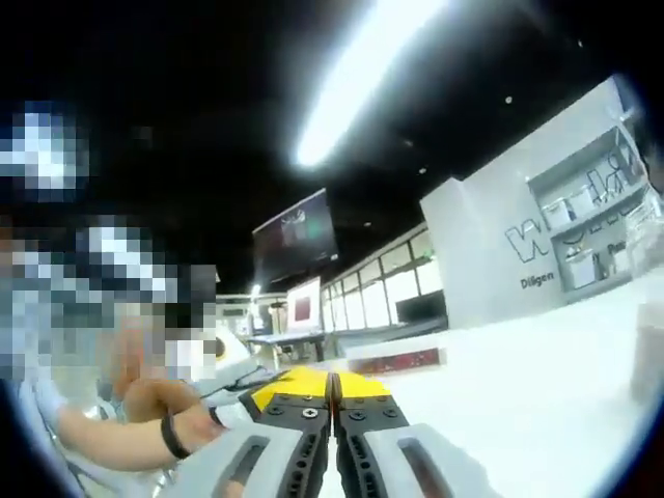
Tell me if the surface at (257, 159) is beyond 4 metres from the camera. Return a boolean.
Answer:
false
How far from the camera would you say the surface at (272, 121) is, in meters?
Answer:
approximately 1.7 metres
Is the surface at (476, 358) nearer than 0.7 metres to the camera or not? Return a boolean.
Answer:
true
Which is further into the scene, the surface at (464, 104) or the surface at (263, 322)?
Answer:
the surface at (263, 322)
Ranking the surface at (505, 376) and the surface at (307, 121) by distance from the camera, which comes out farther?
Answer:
the surface at (307, 121)
